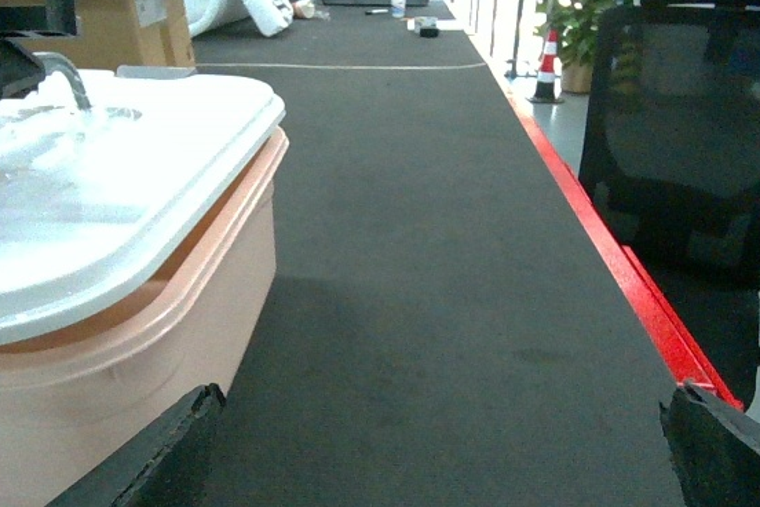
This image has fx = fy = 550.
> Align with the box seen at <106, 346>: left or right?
Left.
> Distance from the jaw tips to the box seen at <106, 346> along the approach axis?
Roughly 97 mm.
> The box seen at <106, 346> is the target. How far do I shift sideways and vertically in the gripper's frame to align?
Left 122 mm / down 63 mm.
